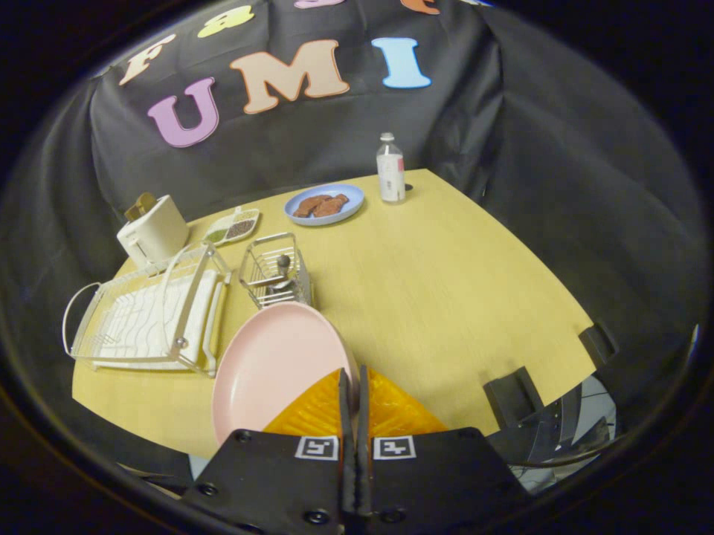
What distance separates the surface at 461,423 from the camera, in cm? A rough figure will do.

22 cm

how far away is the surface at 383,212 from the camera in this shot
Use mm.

593 mm

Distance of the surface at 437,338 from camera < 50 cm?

Yes

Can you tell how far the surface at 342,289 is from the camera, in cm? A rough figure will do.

42 cm

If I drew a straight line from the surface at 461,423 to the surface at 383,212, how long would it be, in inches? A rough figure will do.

21 in

